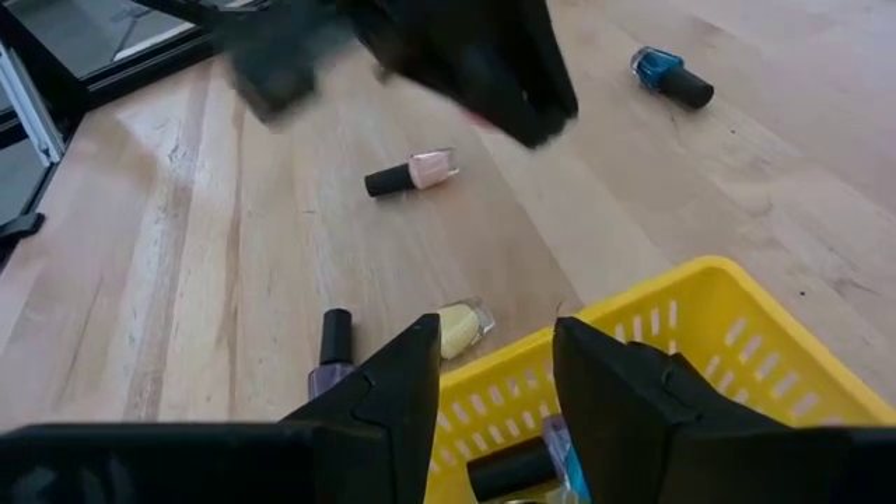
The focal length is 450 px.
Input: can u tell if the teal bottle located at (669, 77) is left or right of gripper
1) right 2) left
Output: 1
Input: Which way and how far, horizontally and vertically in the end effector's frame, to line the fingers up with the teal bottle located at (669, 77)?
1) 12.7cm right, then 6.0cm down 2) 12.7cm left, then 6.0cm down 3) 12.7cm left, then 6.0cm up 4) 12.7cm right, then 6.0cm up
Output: 4
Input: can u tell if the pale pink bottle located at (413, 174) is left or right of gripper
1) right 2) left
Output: 2
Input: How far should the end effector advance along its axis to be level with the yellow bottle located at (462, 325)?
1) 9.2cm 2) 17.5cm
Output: 1
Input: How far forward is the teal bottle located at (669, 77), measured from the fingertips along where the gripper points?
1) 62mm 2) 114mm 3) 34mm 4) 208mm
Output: 4
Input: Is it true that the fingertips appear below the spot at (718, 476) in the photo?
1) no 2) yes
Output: 1
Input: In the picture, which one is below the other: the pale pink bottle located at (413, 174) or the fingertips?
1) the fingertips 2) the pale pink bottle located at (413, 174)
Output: 1
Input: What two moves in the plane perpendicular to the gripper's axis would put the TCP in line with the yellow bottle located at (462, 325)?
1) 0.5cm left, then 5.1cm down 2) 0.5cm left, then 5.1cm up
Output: 1
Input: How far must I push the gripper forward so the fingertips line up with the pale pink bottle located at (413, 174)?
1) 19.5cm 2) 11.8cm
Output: 1
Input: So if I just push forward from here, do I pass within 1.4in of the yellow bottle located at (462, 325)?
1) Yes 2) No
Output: 2
